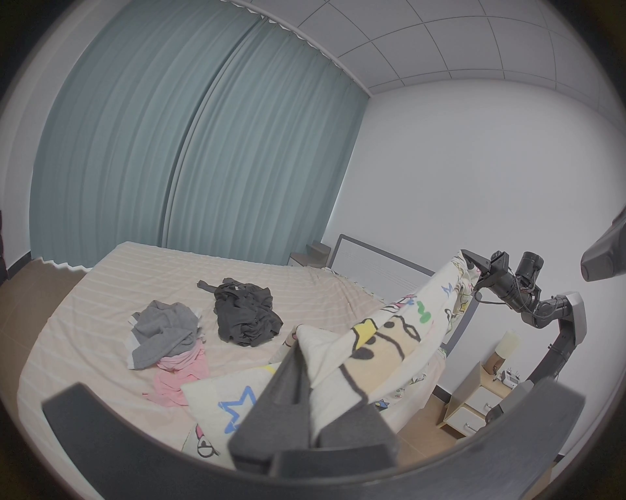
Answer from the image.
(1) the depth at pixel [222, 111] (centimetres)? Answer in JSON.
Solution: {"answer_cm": 106.5}
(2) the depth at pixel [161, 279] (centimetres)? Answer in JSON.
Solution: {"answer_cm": 69.3}
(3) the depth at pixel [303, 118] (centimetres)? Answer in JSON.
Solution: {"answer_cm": 148.5}
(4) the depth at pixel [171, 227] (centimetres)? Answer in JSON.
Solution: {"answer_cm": 116.3}
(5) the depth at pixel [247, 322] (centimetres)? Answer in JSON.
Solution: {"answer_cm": 55.9}
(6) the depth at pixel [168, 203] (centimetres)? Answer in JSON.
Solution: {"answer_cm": 107.9}
